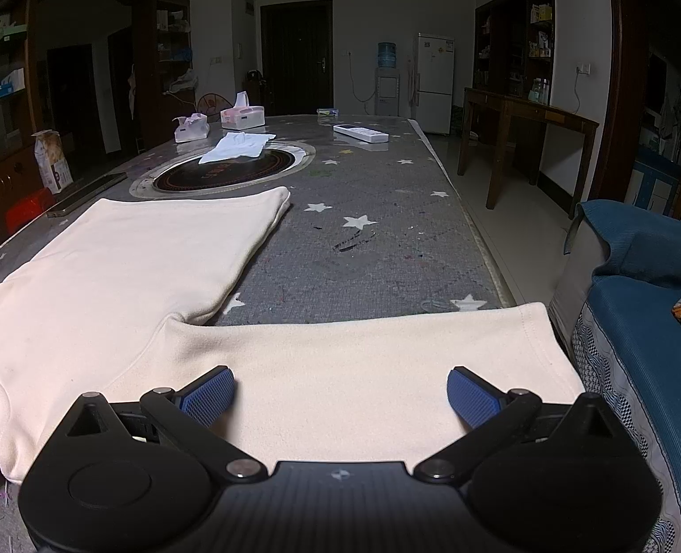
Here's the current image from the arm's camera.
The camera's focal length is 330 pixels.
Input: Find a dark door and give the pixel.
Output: (296, 56)
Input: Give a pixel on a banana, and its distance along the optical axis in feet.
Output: I don't see a banana.
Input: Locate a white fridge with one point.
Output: (434, 83)
